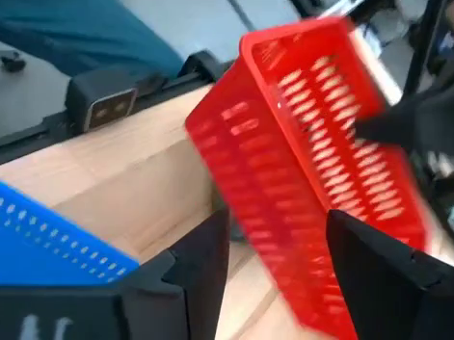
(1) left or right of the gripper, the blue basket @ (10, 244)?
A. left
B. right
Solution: A.
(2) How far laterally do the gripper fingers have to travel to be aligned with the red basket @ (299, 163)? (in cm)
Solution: 1.4 centimeters to the right
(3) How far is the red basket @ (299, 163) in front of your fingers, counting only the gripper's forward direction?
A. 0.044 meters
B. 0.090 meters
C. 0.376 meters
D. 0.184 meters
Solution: A.
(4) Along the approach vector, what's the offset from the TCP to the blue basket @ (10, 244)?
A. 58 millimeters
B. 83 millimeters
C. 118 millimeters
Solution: B.
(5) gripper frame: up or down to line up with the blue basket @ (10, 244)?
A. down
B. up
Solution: A.
